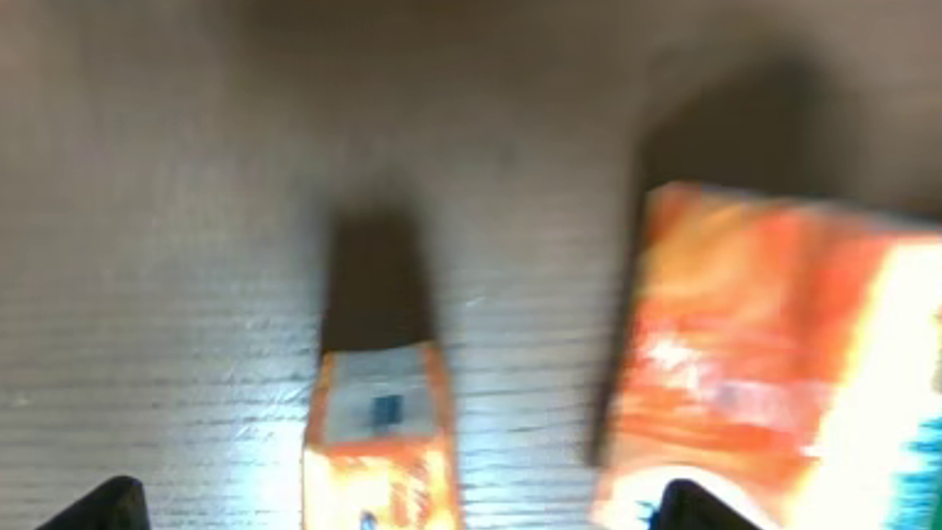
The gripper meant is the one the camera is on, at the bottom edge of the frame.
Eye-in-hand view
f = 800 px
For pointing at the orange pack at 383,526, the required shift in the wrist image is down.
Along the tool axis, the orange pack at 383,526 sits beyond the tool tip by 2 cm.
